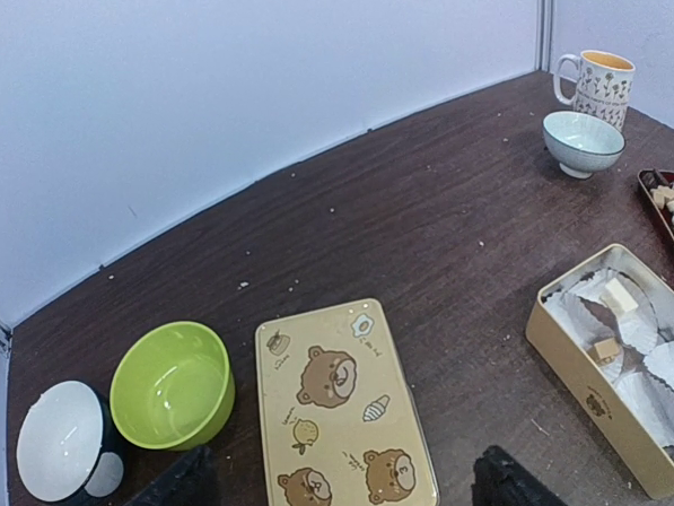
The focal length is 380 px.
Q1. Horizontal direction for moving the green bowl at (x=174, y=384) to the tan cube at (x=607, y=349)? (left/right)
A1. Right

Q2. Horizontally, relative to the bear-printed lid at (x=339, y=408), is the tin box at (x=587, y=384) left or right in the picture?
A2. Right

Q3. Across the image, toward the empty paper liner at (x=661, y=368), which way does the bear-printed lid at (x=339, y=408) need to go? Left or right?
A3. Right

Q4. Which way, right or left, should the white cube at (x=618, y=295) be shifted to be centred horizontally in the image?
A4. Left

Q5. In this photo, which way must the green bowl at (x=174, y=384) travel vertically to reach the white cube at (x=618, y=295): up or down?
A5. Up

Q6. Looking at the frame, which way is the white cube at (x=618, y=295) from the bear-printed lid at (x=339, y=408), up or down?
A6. Up

